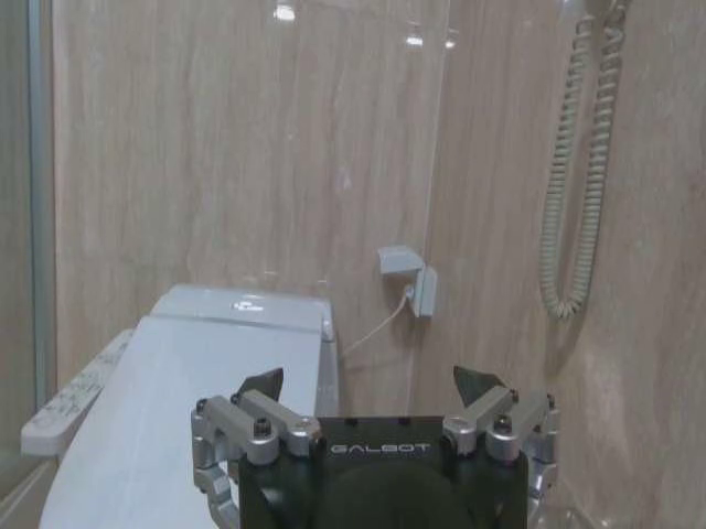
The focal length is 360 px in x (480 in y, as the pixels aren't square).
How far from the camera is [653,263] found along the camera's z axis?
343 millimetres

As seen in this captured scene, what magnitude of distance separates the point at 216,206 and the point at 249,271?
6.65 inches

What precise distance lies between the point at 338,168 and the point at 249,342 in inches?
19.14

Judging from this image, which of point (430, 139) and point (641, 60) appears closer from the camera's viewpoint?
point (641, 60)

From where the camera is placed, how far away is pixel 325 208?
1060mm

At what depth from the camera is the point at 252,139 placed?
102.2 centimetres

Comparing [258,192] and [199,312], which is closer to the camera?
[199,312]

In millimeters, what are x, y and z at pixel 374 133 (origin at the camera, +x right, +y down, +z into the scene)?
(55, -295, 1044)

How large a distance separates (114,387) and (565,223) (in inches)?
29.03

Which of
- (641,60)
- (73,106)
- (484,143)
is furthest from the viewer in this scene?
(73,106)

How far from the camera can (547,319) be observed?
49.3 cm

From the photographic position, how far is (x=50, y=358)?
104.0cm

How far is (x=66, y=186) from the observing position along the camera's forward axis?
1.011 meters

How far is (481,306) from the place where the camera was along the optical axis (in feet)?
2.291

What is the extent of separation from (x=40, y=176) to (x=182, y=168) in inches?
14.78

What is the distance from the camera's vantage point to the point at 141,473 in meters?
0.519

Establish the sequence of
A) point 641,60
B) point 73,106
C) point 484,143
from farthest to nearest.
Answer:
point 73,106 → point 484,143 → point 641,60

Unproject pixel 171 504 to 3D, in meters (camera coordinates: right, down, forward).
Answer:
(-0.253, 0.244, 0.489)

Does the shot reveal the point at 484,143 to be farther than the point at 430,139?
No

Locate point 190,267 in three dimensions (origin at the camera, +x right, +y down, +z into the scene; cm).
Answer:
(-48.6, -0.3, 105.2)

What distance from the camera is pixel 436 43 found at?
1.039 m

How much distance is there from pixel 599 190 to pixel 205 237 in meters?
0.959

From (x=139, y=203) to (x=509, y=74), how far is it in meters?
0.984
